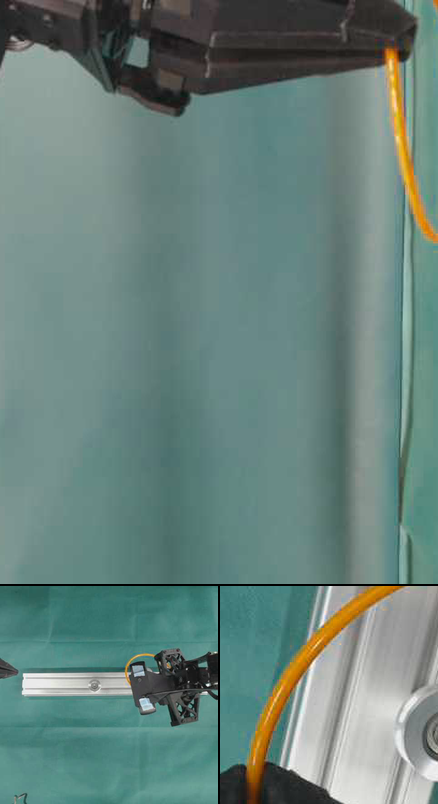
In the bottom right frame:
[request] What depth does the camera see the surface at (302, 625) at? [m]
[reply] 0.293 m
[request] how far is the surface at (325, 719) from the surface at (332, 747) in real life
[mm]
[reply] 12 mm
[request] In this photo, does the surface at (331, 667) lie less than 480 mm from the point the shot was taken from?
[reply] yes
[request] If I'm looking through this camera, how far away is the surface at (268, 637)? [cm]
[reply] 29.2 cm
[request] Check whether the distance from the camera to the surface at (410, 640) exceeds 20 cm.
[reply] yes
